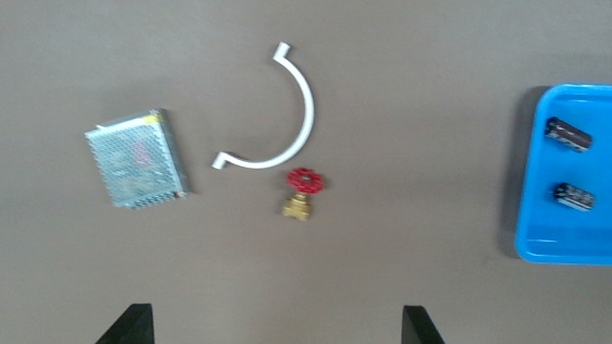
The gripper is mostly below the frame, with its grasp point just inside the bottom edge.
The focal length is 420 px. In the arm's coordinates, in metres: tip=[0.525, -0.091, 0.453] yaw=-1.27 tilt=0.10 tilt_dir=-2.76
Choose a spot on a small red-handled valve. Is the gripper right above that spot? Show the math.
Small red-handled valve: at (308, 183)
Spot straight below the gripper: (294, 154)
Gap right in the image: about 0.020 m
Gap up in the image: about -0.040 m
Image right, in the arm's axes = (cos(yaw), sin(yaw)) = (cos(-1.27), sin(-1.27)) = (0.296, -0.955)
Image up, in the arm's axes = (-sin(yaw), cos(yaw)) = (0.955, 0.296)
Move = gap right * image right + gap up * image up = 0.020 * (0.296, -0.955) + (-0.040) * (0.955, 0.296) = (-0.032, -0.031) m
Goal = tip + move = (0.525, -0.091) + (-0.032, -0.031) = (0.493, -0.122) m
Distance to move = sqrt((-0.032)^2 + (-0.031)^2) = 0.045 m
Lined up (within 0.02 m)? 0.045 >= 0.02, so no
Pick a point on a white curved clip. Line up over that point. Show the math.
White curved clip: at (224, 158)
Spot straight below the gripper: (294, 154)
Gap right in the image: about -0.097 m
Gap up in the image: about -0.003 m
Image right, in the arm's axes = (cos(yaw), sin(yaw)) = (cos(-1.27), sin(-1.27)) = (0.296, -0.955)
Image up, in the arm's axes = (-sin(yaw), cos(yaw)) = (0.955, 0.296)
Move = gap right * image right + gap up * image up = -0.097 * (0.296, -0.955) + (-0.003) * (0.955, 0.296) = (-0.032, 0.092) m
Goal = tip + move = (0.525, -0.091) + (-0.032, 0.092) = (0.493, 0.001) m
Distance to move = sqrt((-0.032)^2 + 0.092^2) = 0.097 m
Lined up already (within 0.02 m)? 0.097 >= 0.02, so no
